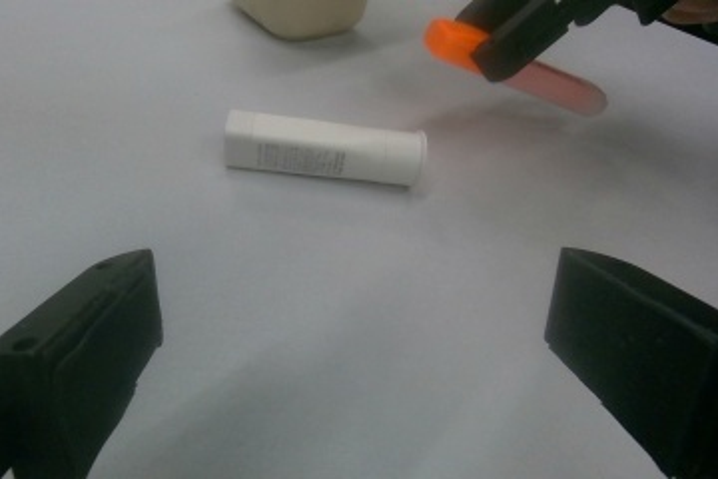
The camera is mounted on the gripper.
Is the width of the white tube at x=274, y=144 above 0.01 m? yes
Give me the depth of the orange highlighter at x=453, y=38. 20.4 cm
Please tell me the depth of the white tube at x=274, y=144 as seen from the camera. 18.7 cm
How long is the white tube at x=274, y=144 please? 8.7 cm
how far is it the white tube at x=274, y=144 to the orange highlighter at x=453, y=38 10.1 cm
